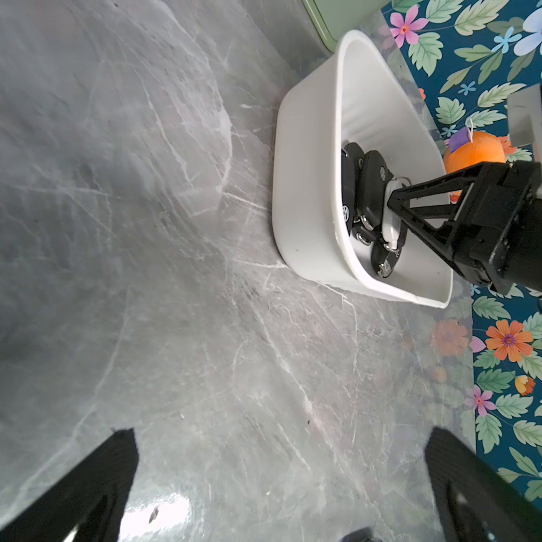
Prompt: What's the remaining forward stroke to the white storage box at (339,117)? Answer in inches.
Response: The approach depth from the fingertips to the white storage box at (339,117) is about 5.0 in.

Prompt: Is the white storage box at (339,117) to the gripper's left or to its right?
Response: Relative to the end effector, the white storage box at (339,117) falls on the right.

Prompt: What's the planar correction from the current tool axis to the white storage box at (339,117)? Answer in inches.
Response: To line the gripper up with the white storage box at (339,117) in its own frame, it should move 1.1 in right and 3.3 in up.

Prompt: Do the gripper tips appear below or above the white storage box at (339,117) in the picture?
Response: In the picture, the gripper tips are below the white storage box at (339,117).

